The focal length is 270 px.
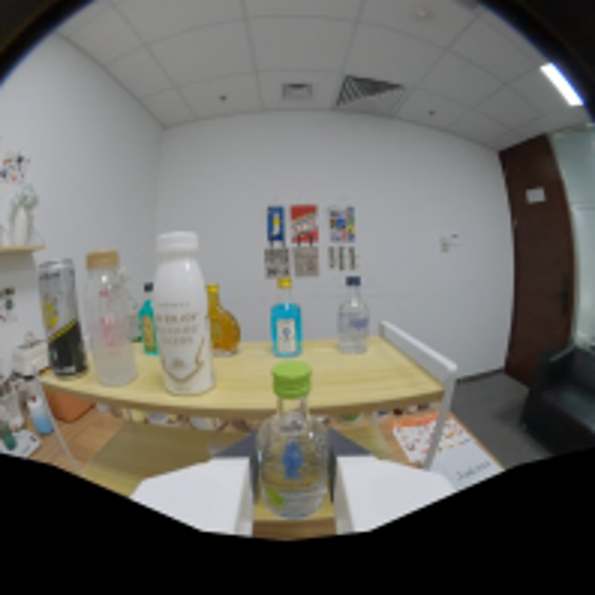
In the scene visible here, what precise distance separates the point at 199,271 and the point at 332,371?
0.562 ft

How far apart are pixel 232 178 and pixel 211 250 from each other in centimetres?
61.7

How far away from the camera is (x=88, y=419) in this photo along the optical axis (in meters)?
0.575

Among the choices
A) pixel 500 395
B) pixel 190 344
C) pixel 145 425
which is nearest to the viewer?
pixel 190 344

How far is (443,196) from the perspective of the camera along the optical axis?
6.600 ft

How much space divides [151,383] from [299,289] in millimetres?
1825

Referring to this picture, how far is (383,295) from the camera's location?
2.085 metres

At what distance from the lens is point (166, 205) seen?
191.8 cm

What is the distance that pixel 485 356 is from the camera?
2.220 m

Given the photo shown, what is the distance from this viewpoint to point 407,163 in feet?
6.451

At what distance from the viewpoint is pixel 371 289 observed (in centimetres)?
207.3

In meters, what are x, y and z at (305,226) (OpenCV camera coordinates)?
(0.062, -0.550, 1.995)

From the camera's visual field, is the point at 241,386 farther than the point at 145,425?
No

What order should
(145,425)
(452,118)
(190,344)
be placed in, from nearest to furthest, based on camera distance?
(190,344) → (145,425) → (452,118)

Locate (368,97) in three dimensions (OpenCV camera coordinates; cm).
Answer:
(59.7, -163.8, 160.8)

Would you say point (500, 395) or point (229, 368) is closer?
point (229, 368)

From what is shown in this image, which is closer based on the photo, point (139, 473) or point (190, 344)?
point (190, 344)

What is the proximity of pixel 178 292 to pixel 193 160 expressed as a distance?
2.191 metres

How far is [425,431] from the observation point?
1.933 feet

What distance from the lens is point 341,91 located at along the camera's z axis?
1.549 metres

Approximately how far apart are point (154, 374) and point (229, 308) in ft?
5.963

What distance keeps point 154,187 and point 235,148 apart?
76.1 cm

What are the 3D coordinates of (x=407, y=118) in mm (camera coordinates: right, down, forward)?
(1045, -1679, 1857)
